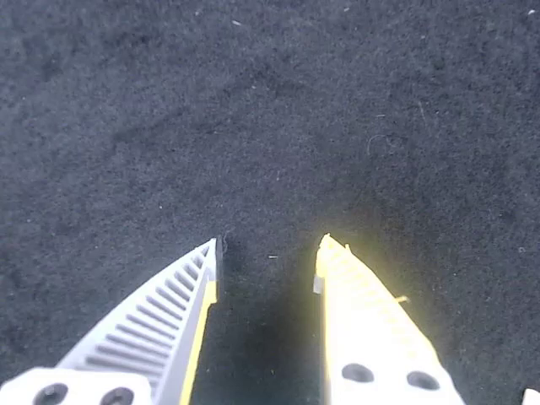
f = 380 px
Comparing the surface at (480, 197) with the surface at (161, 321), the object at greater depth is the surface at (480, 197).
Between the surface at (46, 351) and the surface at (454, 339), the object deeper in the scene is the surface at (454, 339).
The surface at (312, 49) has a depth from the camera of 11.9 centimeters.
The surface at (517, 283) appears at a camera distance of 14.3 centimeters.
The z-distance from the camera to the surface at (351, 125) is 12.4 centimeters.
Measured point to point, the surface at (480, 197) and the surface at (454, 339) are 5.3 centimeters apart.
